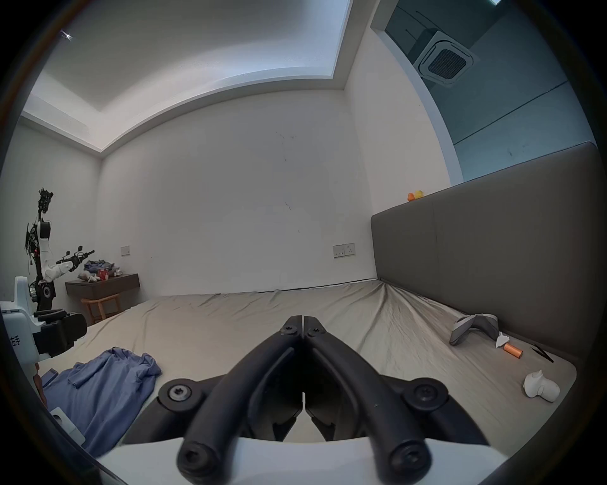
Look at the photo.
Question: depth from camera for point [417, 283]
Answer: 794 mm

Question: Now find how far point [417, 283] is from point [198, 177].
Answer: 1769 mm

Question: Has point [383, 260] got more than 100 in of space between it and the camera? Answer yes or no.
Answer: No

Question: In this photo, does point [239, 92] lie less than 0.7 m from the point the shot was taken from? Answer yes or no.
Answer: No

